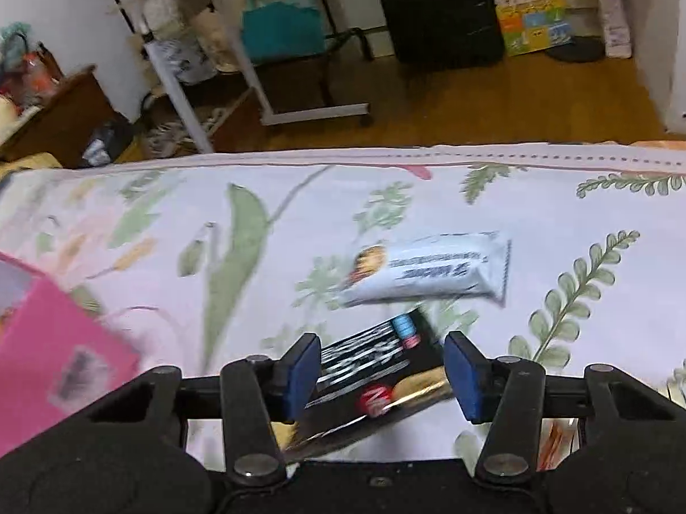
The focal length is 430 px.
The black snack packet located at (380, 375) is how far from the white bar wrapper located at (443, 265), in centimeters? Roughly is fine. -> 7 centimeters.
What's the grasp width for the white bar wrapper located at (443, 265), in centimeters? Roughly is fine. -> 3 centimeters.
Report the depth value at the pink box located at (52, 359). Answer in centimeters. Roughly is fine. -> 21 centimeters.
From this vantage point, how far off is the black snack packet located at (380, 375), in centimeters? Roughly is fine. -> 21 centimeters.
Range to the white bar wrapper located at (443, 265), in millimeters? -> 236 millimeters.
